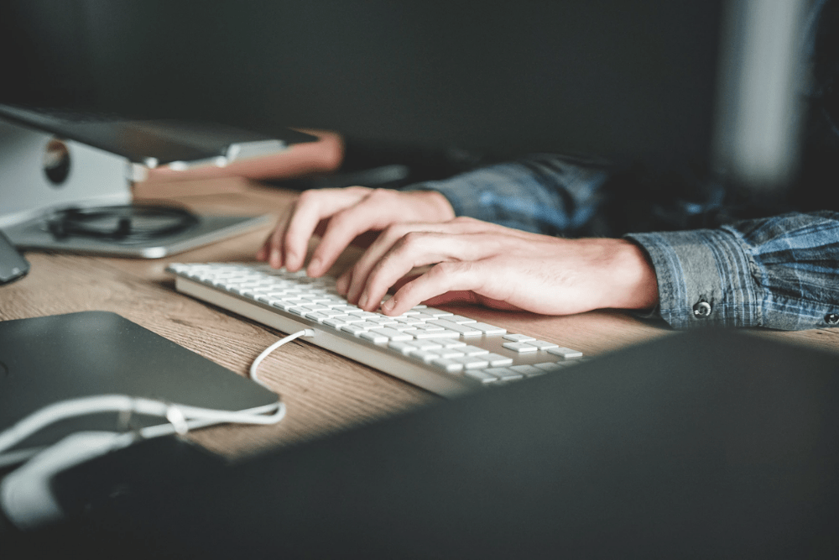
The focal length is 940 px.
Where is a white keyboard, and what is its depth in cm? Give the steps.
Position in the image: (375, 337)
Opposite edges: (170, 269), (573, 363)
Span in pixels = √((573 − 170)² + (363 − 269)²) = 414 px
True span ≈ 26.0 cm
Distance from the camera = focal length × true span / span in pixels = 940 × 26.0 / 414 = 59.0 cm
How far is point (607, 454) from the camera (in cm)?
35.6
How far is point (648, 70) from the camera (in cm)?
45.0
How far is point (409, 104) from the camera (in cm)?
53.1
